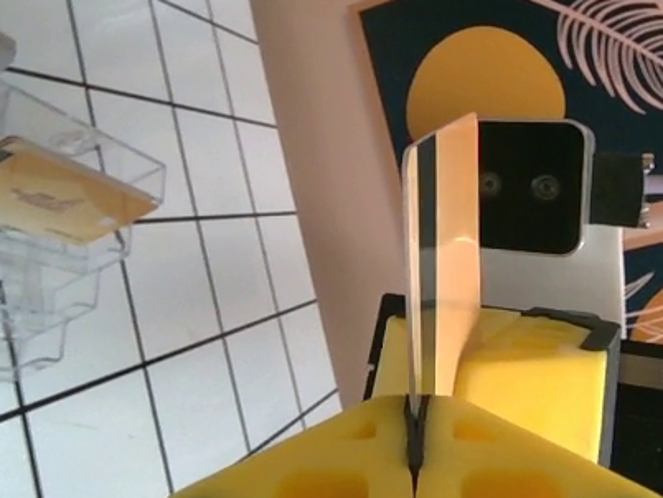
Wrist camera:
In which lateral direction, left or right, does the gold card at column 38, row 190 sit relative to the gripper? Answer: left
What's the distance from my viewpoint to the gold card at column 38, row 190? Roughly is fine. Write numbers in words. Answer: twelve inches
